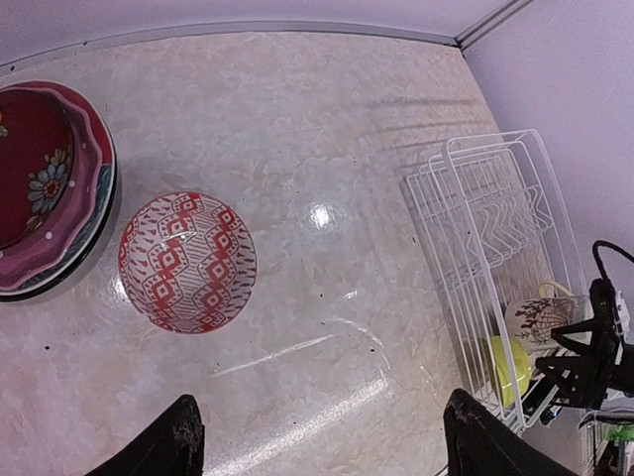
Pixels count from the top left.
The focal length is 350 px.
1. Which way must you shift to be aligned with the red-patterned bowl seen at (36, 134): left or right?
Left.
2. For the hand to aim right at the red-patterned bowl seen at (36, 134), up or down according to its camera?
Up.
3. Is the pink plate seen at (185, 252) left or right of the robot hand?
Left.
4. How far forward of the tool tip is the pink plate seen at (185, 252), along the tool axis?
210 mm.
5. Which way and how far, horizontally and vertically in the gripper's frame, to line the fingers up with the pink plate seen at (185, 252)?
123 mm to the left / 60 mm down.
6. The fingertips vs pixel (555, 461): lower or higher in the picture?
Higher.
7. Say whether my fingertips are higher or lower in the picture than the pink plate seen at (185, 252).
Lower.
